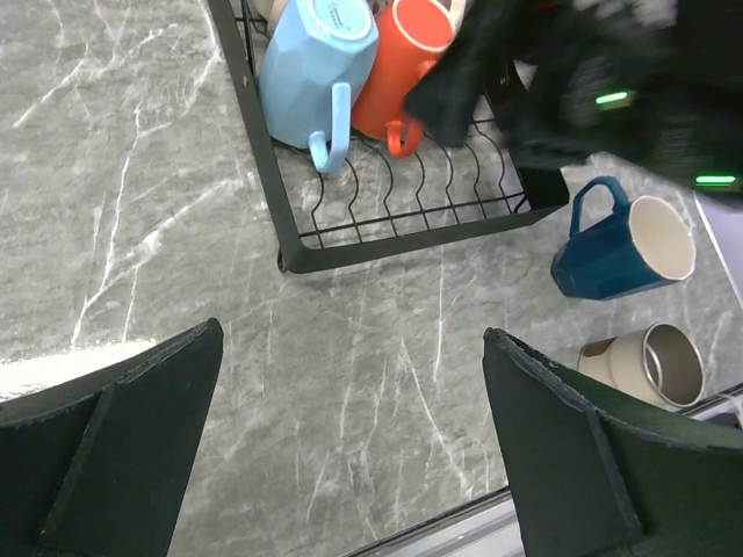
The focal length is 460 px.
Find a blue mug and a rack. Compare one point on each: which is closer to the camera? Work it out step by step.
Blue mug: at (641, 248), depth ~ 39.3 cm
Rack: at (380, 208), depth ~ 43.9 cm
Comparison: 39.3 < 43.9
Closer to the camera: blue mug
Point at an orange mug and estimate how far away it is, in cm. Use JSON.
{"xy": [416, 28], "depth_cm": 34.5}
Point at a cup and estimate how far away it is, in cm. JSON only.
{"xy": [639, 353], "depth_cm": 40.5}
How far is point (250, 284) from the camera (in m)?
0.370
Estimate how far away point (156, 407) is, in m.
0.105
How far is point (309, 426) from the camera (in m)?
0.354
